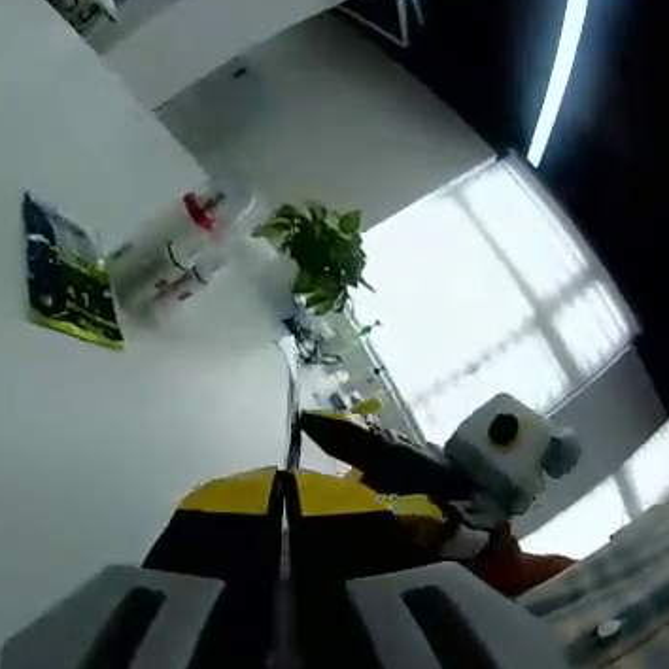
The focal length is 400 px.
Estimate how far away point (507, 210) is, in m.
2.567
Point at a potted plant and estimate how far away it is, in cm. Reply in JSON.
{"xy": [318, 248], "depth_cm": 120.5}
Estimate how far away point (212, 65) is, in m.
2.767
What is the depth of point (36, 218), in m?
0.334
